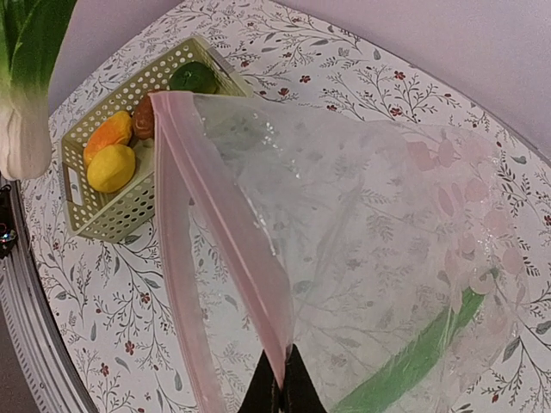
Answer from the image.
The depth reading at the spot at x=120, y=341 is 0.33 m.
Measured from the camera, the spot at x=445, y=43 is 0.33 m away.
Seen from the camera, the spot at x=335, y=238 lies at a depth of 0.33 m.
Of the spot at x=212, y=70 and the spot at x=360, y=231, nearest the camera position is the spot at x=360, y=231.
